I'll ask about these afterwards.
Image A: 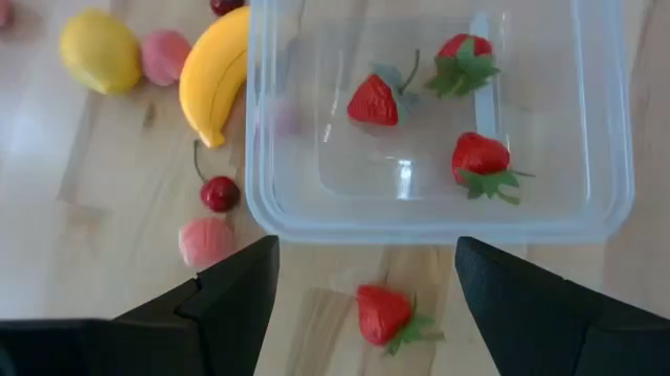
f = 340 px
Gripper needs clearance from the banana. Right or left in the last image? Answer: right
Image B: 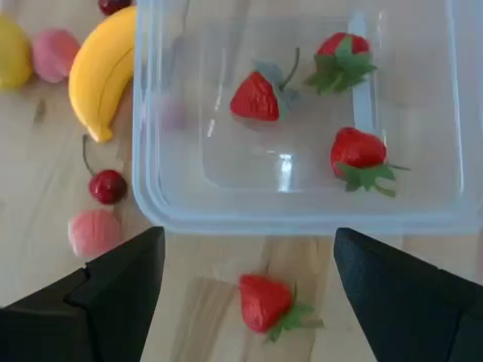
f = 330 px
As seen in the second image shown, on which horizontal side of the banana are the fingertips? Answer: right
